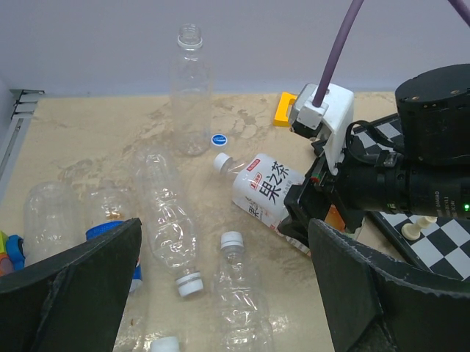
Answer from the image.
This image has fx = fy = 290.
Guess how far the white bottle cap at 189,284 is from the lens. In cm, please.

34.4 cm

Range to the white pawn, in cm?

41.8 cm

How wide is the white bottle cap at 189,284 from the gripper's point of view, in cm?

2.9 cm

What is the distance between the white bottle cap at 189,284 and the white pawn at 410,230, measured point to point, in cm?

32.4 cm

